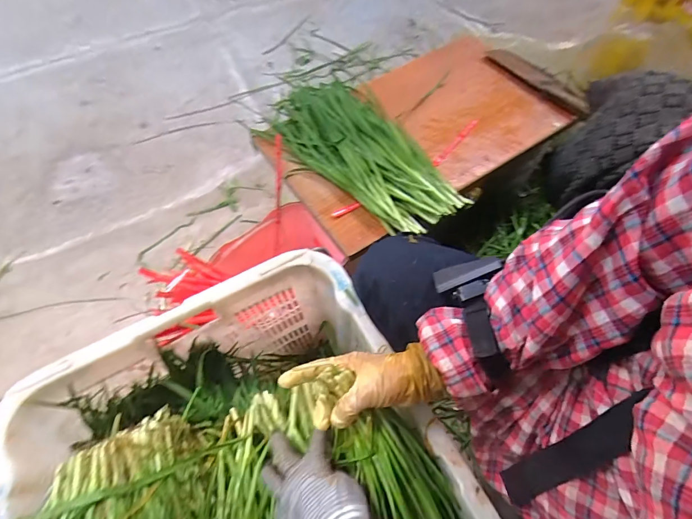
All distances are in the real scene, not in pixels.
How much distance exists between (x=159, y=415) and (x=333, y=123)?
1.980 feet

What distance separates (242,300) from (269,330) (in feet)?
0.417

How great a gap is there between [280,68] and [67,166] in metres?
0.854

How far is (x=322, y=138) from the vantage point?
70.9 centimetres

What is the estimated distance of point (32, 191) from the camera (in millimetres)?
1219

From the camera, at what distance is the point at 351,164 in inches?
25.76

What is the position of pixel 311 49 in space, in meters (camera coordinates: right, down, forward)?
(-0.153, -0.927, 1.614)

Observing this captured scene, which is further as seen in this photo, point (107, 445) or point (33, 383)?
point (33, 383)

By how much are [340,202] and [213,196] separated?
0.604 m

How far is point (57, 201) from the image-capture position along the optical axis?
3.766ft

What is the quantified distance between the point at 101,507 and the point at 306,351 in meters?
0.435

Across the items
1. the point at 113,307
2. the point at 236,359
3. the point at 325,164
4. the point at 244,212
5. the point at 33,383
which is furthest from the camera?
the point at 244,212

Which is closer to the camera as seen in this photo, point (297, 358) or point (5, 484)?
point (5, 484)

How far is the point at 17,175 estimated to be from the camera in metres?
1.201

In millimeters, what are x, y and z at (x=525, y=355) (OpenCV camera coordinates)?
(159, 85, 324)

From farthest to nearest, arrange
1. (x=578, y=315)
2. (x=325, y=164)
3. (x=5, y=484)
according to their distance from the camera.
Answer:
(x=325, y=164)
(x=5, y=484)
(x=578, y=315)

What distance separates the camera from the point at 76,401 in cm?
51.1

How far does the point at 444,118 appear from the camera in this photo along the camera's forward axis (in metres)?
0.783

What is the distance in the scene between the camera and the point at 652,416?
0.229 metres

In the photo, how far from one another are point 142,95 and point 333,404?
5.113 feet

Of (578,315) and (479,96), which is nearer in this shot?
(578,315)

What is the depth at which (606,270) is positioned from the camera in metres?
0.285

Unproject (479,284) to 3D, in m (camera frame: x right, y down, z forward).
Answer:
(0.133, 0.025, 0.364)
